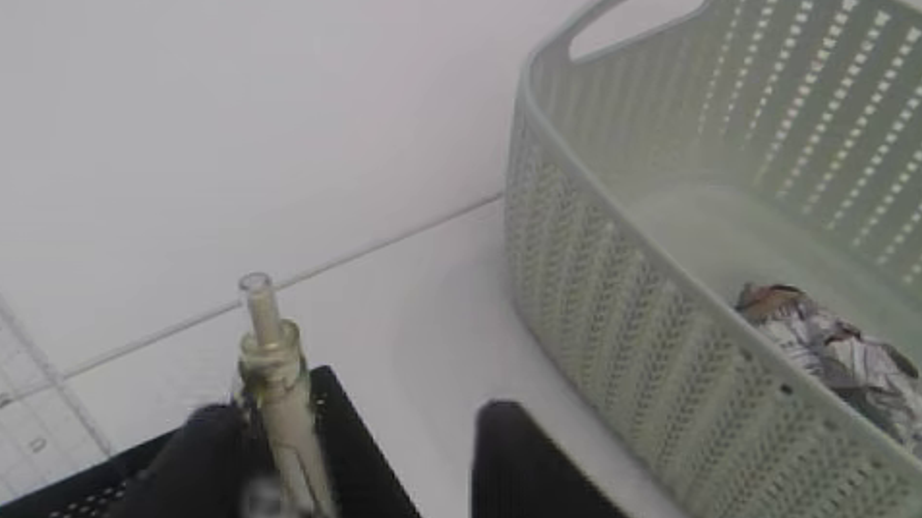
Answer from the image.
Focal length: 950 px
- How far in front of the tool tip does the basket at pixel (x=770, y=138) sit along the gripper's pointing direction, ignoring sideways offset?
- The forward offset of the basket at pixel (x=770, y=138) from the gripper's fingertips along the gripper's pointing direction is 0.244 meters.
- Q: lateral offset of the basket at pixel (x=770, y=138) from the end effector's fingertips.
- The horizontal offset in the image from the tool tip to the basket at pixel (x=770, y=138) is 0.155 meters right.
